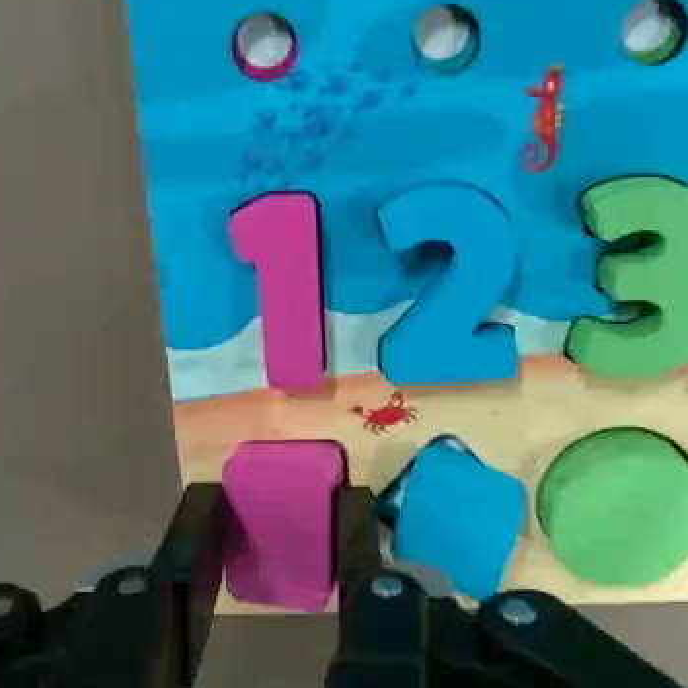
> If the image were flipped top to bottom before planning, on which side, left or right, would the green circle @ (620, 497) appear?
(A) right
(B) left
(A)
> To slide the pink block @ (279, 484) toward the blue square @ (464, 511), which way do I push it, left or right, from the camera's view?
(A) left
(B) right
(B)
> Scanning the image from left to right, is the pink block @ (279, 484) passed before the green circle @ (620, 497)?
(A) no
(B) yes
(B)
